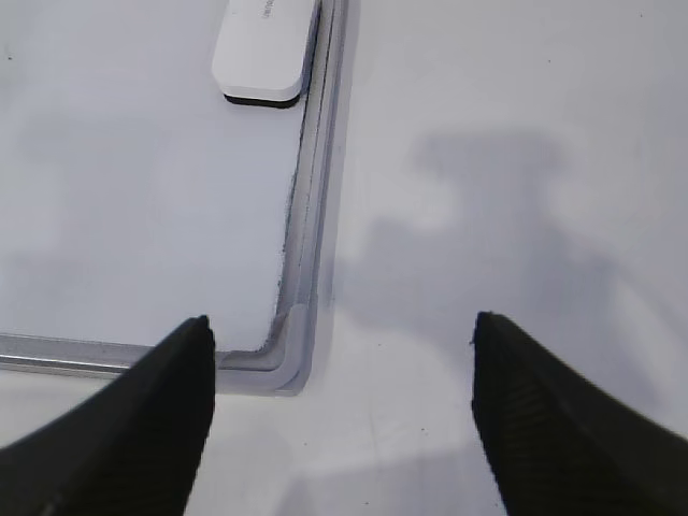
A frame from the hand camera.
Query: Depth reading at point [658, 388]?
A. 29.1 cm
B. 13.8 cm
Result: A.
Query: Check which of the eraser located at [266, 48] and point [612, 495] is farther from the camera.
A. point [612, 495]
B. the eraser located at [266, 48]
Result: B.
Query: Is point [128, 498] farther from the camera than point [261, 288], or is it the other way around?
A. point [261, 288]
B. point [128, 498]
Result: A.
